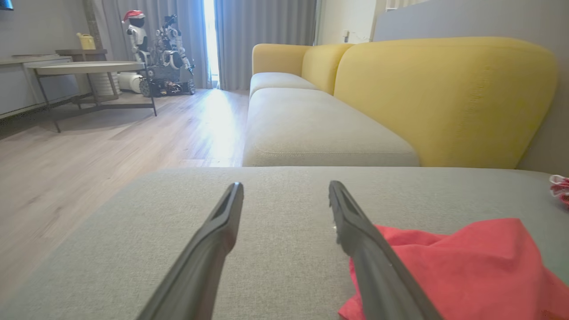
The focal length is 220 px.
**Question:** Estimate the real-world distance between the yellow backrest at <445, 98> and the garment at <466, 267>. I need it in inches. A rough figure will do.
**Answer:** 25 in

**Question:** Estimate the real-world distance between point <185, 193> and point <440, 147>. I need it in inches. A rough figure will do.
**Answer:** 29 in

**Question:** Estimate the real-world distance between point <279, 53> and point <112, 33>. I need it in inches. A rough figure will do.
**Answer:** 96 in

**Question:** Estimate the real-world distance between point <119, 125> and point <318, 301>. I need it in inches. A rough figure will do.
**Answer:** 84 in

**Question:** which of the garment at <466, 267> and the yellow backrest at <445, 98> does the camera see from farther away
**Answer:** the yellow backrest

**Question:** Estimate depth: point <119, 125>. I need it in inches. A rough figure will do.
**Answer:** 69 in

